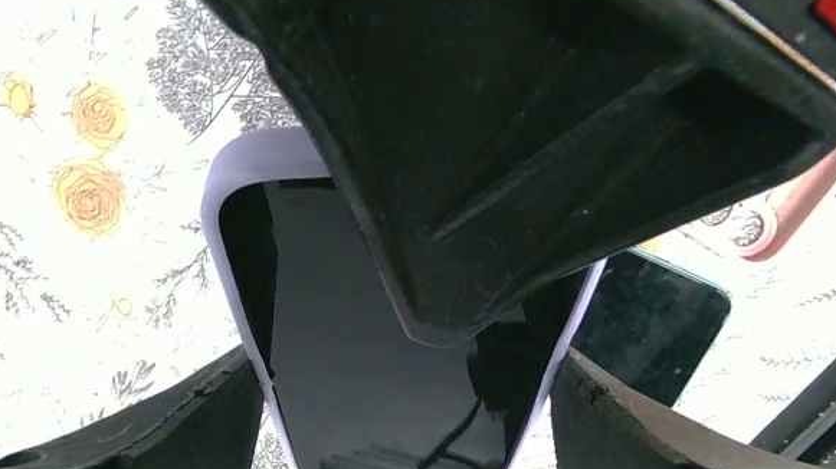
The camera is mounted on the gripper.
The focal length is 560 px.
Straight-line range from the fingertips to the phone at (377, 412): 1.6 cm.
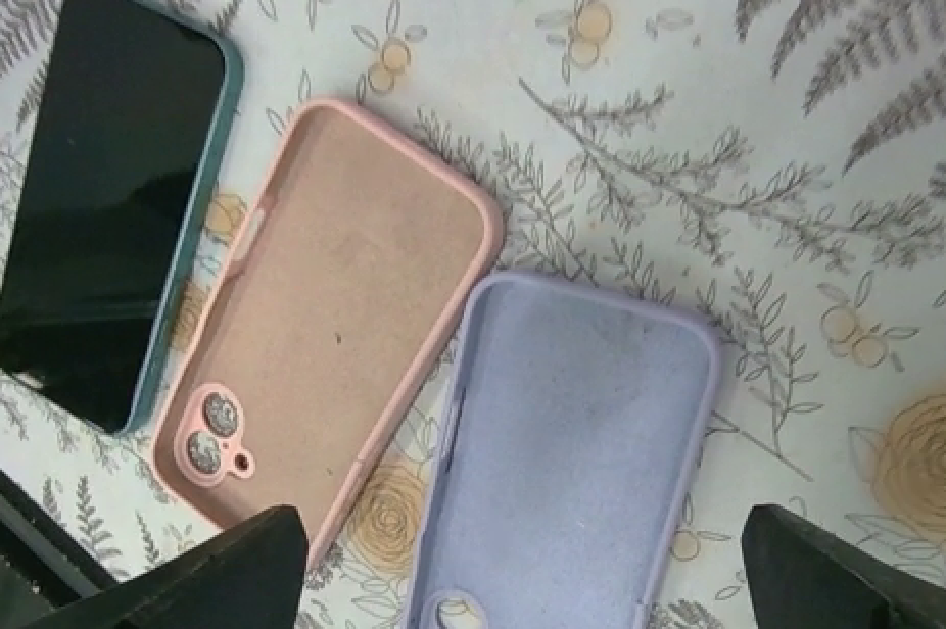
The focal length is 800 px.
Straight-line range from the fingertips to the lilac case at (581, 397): 9.5 cm.
